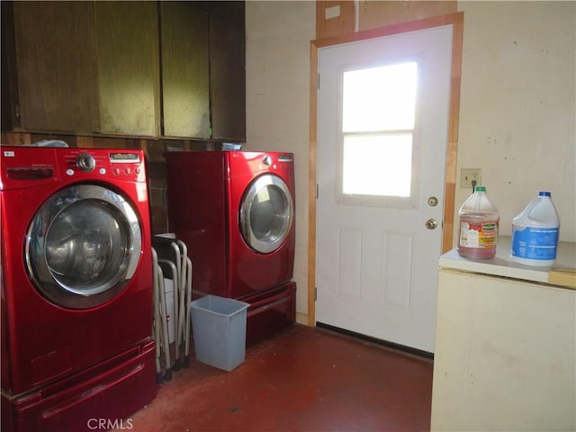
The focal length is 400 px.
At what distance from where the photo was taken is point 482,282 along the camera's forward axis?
1284 millimetres

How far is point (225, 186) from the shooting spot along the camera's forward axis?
7.44 ft

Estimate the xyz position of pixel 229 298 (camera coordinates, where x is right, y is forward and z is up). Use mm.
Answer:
(-345, 2369, -490)

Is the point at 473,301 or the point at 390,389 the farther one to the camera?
the point at 390,389

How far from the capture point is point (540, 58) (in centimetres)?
196

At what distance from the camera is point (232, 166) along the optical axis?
2273mm

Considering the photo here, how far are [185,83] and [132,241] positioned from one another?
48.8 inches

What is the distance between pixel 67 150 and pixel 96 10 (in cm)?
97

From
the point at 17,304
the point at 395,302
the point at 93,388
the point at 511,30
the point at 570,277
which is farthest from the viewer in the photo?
the point at 395,302

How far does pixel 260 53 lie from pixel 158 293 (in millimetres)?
1863

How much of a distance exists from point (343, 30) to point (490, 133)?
1.12 meters

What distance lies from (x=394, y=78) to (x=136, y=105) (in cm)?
153

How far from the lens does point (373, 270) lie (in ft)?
8.54

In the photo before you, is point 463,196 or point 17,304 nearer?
point 17,304

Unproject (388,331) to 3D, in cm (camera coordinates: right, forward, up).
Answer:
(65, 259, -75)

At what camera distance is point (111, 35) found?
2111 mm

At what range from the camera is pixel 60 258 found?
1.60m

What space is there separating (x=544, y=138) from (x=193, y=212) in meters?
1.95

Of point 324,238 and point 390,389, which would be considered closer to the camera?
point 390,389

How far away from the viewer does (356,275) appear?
2.67m

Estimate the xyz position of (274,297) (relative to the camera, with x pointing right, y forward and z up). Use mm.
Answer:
(-94, 2684, -549)

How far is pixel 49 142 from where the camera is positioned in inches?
70.8

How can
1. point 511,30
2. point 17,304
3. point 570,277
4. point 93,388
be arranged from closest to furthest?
point 570,277, point 17,304, point 93,388, point 511,30
